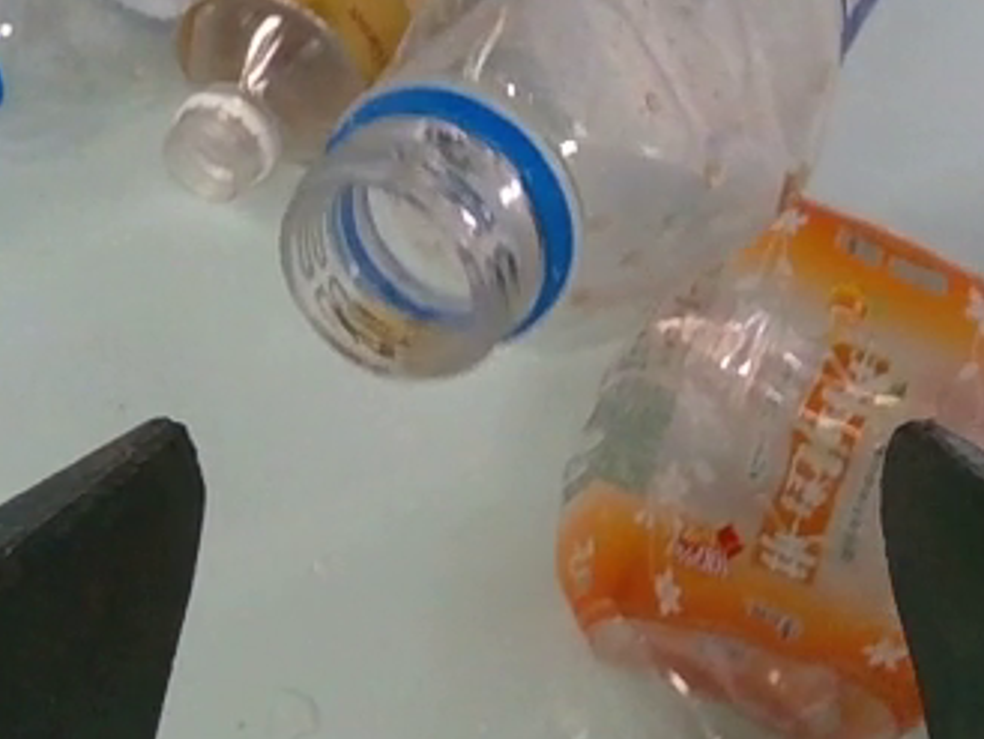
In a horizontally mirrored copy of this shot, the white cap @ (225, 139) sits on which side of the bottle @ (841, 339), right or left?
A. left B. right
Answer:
B
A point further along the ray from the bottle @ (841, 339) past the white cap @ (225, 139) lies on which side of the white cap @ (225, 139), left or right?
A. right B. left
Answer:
B
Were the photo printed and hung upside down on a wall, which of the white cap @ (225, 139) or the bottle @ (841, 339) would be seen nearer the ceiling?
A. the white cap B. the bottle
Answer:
B
